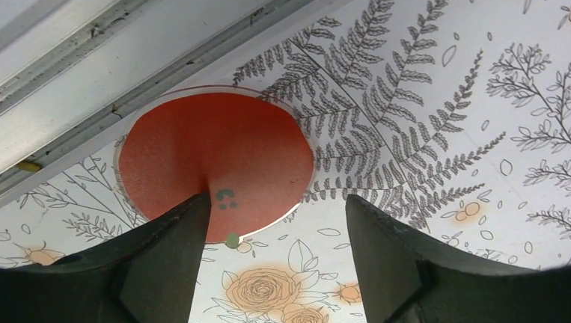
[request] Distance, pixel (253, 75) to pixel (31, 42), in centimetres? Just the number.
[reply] 9.4
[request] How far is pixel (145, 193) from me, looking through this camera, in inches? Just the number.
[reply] 5.8
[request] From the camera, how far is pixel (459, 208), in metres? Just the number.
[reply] 0.168
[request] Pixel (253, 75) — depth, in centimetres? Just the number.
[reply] 12.5
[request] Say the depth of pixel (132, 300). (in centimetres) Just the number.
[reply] 7.1
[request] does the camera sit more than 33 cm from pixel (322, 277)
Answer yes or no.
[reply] No
